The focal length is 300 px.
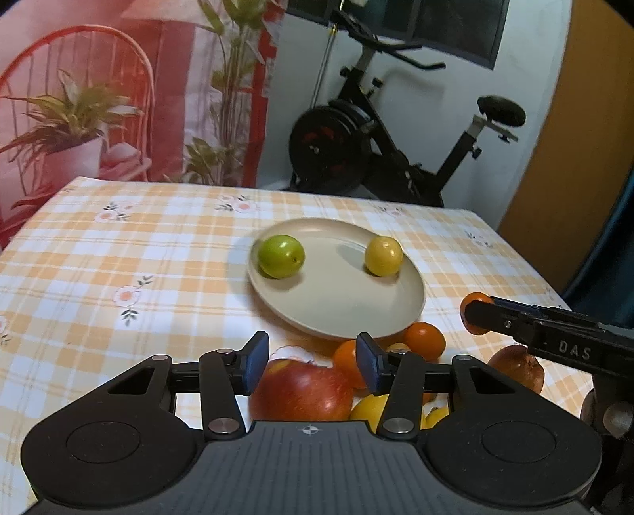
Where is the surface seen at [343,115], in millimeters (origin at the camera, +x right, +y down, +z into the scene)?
(153, -698, 1225)

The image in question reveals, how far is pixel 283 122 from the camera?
148.5 cm

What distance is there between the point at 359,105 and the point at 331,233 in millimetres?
1080

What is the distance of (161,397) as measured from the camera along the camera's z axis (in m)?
0.069

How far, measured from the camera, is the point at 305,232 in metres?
0.375

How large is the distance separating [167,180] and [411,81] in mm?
1253

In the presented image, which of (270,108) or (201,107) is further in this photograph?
(270,108)

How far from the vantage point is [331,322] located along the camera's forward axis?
281 mm

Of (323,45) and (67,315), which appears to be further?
(323,45)

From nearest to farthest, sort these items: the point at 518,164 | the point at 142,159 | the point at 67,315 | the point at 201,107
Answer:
the point at 67,315, the point at 142,159, the point at 201,107, the point at 518,164

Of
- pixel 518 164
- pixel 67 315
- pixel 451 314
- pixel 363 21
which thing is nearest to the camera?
pixel 67 315

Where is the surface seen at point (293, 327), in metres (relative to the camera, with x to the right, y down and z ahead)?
(-0.016, 0.055, 0.272)

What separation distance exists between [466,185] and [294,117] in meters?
0.993

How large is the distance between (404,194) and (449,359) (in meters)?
1.113

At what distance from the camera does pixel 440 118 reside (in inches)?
48.09

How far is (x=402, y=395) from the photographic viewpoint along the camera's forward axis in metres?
0.073

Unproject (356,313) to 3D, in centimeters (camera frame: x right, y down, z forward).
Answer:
(4.7, 4.6, 29.6)

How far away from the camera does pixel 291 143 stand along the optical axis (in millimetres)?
1484

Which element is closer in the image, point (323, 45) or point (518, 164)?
point (518, 164)

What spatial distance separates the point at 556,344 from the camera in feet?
0.373

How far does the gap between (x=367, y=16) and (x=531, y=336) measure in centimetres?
191.3

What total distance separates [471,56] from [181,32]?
1.351 m

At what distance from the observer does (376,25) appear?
4.192 ft
